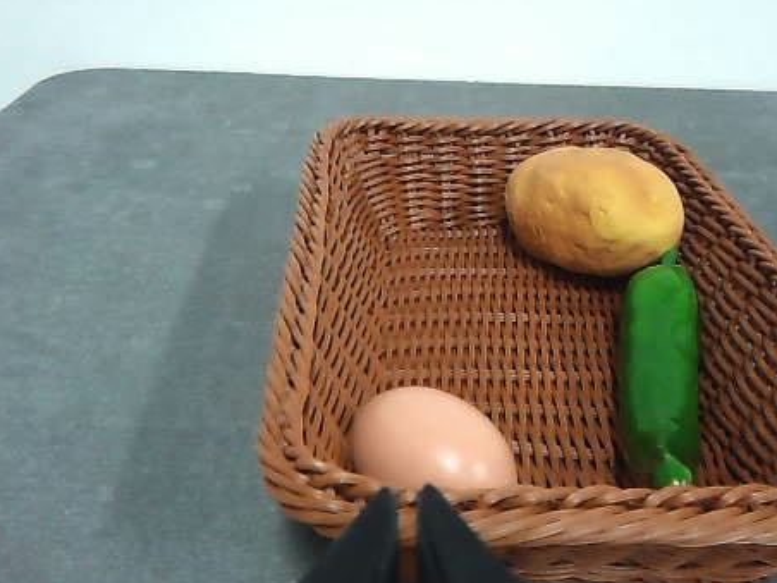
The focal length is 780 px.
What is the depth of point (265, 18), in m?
0.680
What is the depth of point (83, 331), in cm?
36.3
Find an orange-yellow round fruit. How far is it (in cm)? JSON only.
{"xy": [595, 208], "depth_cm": 35.0}
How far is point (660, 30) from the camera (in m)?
0.688
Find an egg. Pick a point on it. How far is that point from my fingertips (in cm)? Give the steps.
Where the fingertips would meet: at (414, 510), depth ≈ 12.3 cm
Egg: at (430, 444), depth ≈ 23.5 cm
Forward = object depth − fingertip depth = 23.5 − 12.3 = 11.2 cm
Right of the fingertips ≈ 0.6 cm
Down from the fingertips ≈ 0.7 cm
Straight-line distance = √(forward² + right² + down²) = √(11.2² + 0.6² + 0.7²) = 11.2 cm
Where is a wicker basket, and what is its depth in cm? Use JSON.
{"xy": [360, 255], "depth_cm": 36.8}
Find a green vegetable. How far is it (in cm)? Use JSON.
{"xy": [659, 370], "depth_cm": 29.0}
